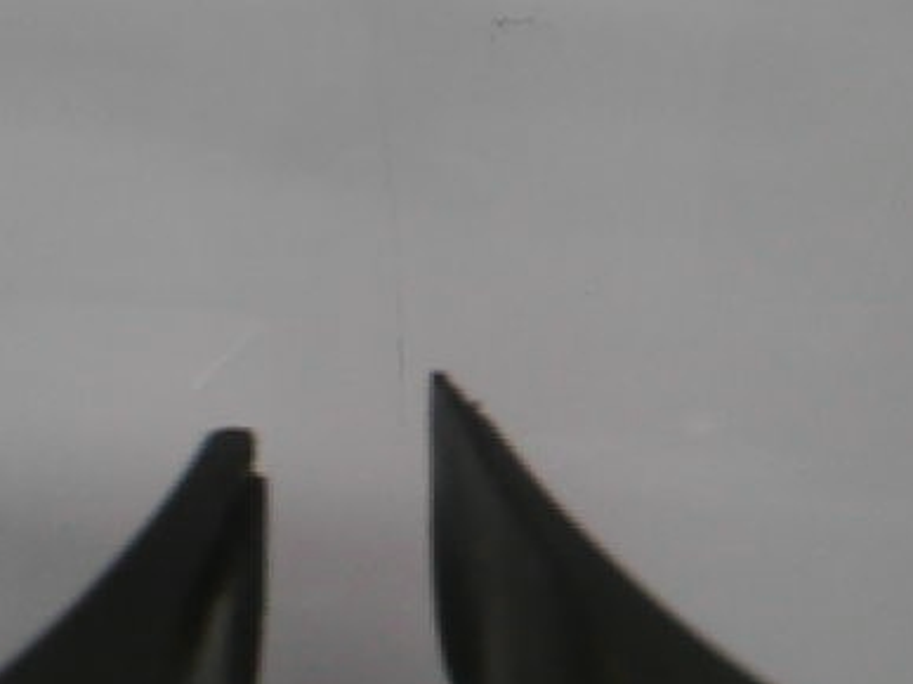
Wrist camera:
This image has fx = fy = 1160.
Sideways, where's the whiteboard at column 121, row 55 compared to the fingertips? Left 5.7 centimeters
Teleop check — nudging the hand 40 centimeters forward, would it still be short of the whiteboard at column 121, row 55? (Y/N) N
